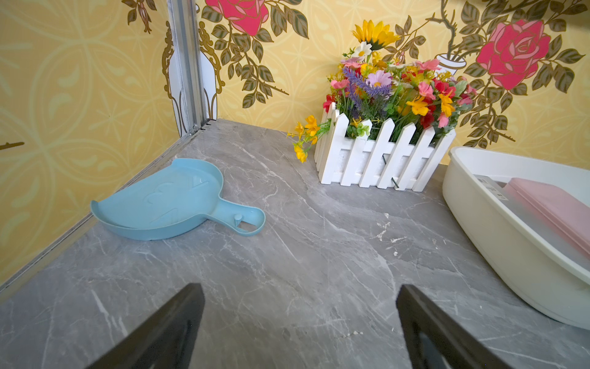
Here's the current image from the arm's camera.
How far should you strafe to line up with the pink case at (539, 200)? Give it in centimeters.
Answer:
Roughly 37.3 cm to the right for the pink case at (539, 200).
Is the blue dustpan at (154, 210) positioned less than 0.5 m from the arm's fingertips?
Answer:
yes
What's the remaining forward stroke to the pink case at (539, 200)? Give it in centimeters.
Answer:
Around 20.5 cm forward.
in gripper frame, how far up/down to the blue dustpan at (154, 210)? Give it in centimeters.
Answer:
In the gripper's frame, the vertical correction needed to align with the blue dustpan at (154, 210) is 6.4 cm down.
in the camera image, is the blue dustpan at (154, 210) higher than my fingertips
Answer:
Yes.
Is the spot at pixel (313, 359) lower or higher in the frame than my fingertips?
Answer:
The spot at pixel (313, 359) is lower in the frame.
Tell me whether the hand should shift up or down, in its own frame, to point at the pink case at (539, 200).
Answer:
In the end effector's frame, the vertical direction toward the pink case at (539, 200) is down.
